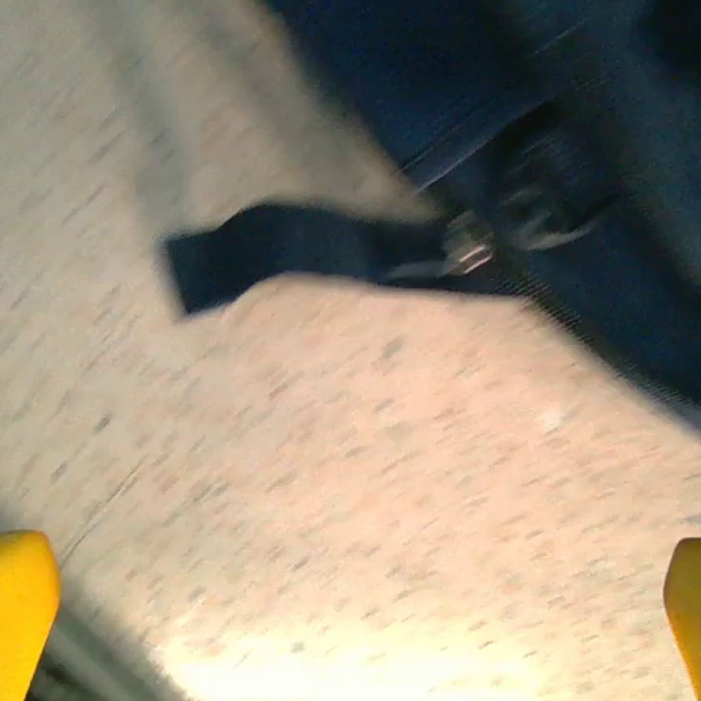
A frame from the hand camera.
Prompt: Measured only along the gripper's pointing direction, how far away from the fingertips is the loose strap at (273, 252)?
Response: 10.0cm

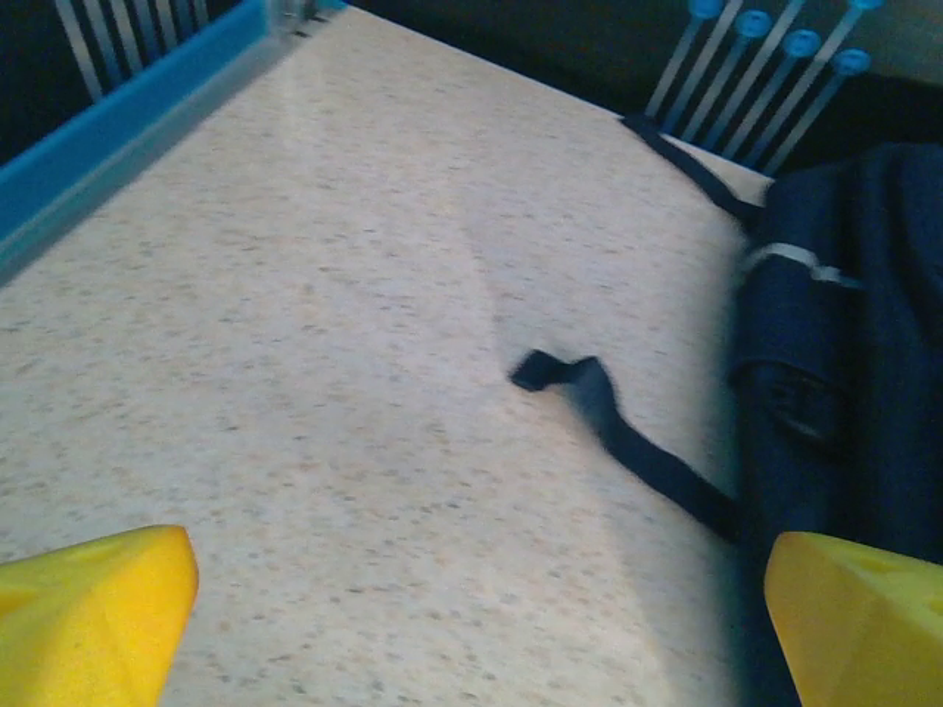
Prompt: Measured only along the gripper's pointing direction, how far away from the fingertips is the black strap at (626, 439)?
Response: 17.3cm

